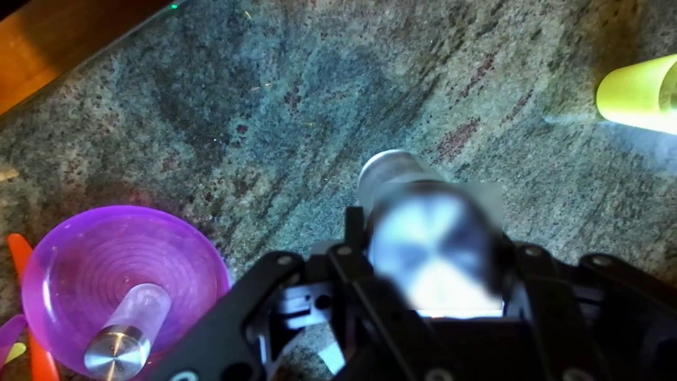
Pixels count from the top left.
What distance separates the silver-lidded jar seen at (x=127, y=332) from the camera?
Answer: 31.0 cm
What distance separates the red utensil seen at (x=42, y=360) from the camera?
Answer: 38.6 cm
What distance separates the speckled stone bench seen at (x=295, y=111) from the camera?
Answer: 38.0 cm
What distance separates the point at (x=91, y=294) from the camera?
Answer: 38.1 cm
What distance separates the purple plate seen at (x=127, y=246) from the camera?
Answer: 37.7 cm
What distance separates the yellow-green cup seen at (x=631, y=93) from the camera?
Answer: 38.3 cm
